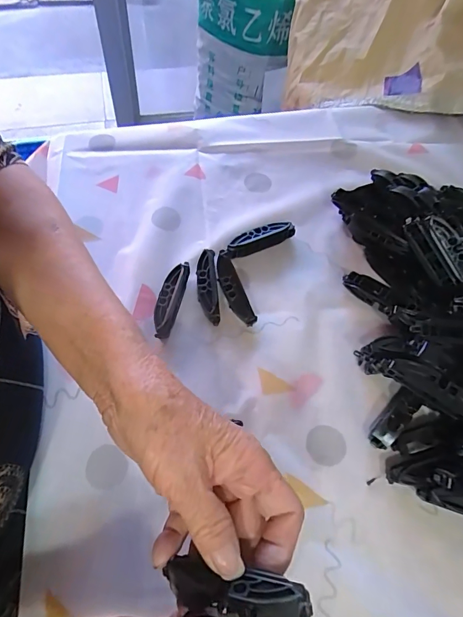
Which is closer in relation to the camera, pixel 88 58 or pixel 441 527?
pixel 441 527

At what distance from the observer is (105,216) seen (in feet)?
1.391

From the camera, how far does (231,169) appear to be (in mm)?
466

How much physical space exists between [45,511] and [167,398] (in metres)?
0.164

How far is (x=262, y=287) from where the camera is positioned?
39.9 centimetres

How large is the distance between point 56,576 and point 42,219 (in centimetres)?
24.8

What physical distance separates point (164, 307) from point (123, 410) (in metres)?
0.158

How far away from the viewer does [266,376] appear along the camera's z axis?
35.8 centimetres

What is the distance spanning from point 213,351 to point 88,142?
30.9 cm

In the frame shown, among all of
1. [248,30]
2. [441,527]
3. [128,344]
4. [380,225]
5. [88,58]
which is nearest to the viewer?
[128,344]

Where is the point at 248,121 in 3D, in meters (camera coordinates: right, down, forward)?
(0.021, -0.247, 0.509)

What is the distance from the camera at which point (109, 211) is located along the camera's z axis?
427mm

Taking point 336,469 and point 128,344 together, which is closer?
point 128,344

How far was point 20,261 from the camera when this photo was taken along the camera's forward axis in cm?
26.2

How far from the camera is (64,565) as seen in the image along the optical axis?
28.0 centimetres

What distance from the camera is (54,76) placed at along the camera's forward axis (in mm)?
1440

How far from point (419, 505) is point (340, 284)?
20.0 centimetres

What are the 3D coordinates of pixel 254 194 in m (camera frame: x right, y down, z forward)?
(0.025, -0.134, 0.457)

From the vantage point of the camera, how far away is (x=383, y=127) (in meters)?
0.514

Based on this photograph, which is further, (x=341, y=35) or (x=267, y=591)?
(x=341, y=35)

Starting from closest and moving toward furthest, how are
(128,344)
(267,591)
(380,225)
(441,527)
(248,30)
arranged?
1. (267,591)
2. (128,344)
3. (441,527)
4. (380,225)
5. (248,30)

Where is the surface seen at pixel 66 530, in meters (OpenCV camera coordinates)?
(-0.121, 0.160, 0.289)

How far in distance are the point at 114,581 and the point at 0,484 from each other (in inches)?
4.04
